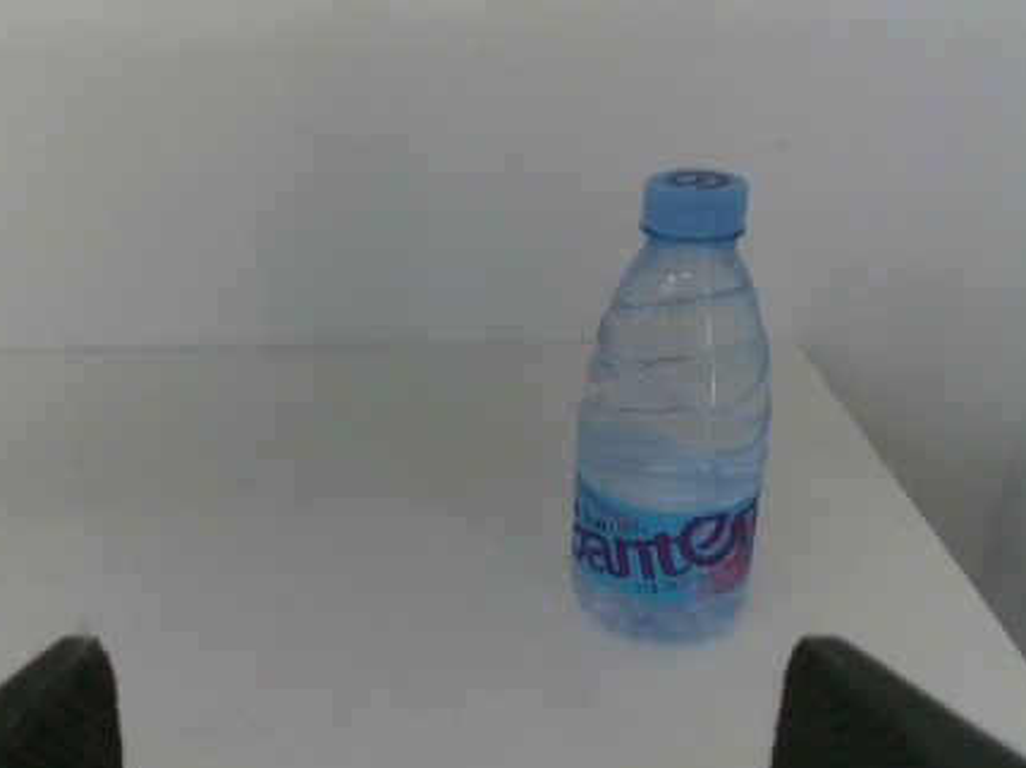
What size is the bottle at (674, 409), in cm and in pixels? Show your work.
Physical size ≈ 16.6 cm
Opposite edges: (655, 639), (694, 170)
Apparent size = √((694 - 655)² + (639 - 170)²) = 471 px
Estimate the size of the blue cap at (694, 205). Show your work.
Physical size ≈ 3.0 cm
Opposite edges: (644, 205), (744, 205)
Apparent size = 744 - 644 = 100 px
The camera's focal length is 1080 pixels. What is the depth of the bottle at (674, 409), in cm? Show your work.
Distance from the camera = focal length · physical size / apparent size = 1080 · 16.6 / 471 = 38.1 cm
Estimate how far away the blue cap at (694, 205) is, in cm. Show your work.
Distance from the camera = focal length · physical size / apparent size = 1080 · 3.0 / 100 = 32.4 cm
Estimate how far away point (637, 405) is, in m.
0.365
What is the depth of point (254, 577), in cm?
44.2
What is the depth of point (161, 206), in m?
0.605
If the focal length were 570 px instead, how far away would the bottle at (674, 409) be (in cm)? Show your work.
Distance from the camera = focal length · physical size / apparent size = 570 · 16.6 / 471 = 20.1 cm
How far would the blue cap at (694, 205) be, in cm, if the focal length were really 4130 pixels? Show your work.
Distance from the camera = focal length · physical size / apparent size = 4130 · 3.0 / 100 = 123.9 cm
